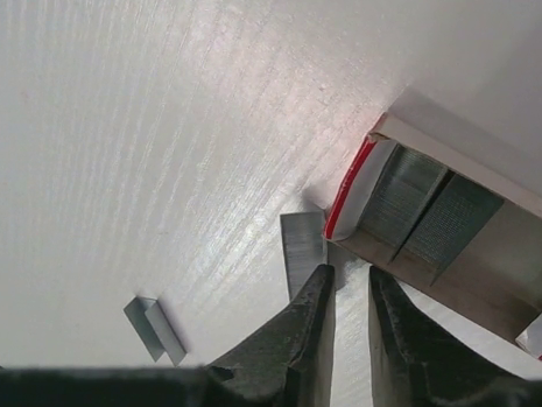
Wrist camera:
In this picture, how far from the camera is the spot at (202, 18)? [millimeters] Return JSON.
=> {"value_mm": 127}
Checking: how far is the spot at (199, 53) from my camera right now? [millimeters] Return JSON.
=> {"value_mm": 134}
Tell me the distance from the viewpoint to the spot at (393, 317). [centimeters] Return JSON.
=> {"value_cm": 9.7}
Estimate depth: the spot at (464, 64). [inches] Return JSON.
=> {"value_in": 3.9}
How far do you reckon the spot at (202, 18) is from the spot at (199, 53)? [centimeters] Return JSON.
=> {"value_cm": 0.9}
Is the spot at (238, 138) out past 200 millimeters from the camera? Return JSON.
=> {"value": false}
